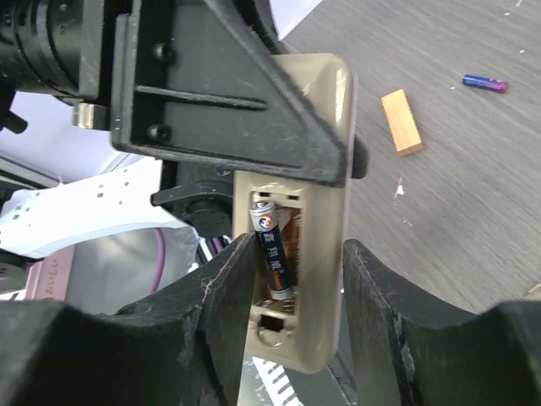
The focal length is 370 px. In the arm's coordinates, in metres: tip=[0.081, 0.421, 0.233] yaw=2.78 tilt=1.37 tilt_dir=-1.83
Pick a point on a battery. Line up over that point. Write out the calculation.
Battery: at (262, 211)
Going straight down, the gripper lands at: (297, 245)
Gap right in the image ≈ -0.007 m
Gap up in the image ≈ 0.010 m
Image right, in the arm's axes = (cos(yaw), sin(yaw)) = (cos(2.78), sin(2.78)) = (-0.935, 0.354)
Image up, in the arm's axes = (-sin(yaw), cos(yaw)) = (-0.354, -0.935)
Move = gap right × image right + gap up × image up = -0.007 × (-0.935, 0.354) + 0.010 × (-0.354, -0.935) = (0.003, -0.012) m
Target = tip + move = (0.081, 0.421) + (0.003, -0.012) = (0.084, 0.409) m
Distance to move = √(0.003² + (-0.012)²) = 0.012 m
Lined up before moving (within 0.02 m)? 0.012 < 0.02, so yes
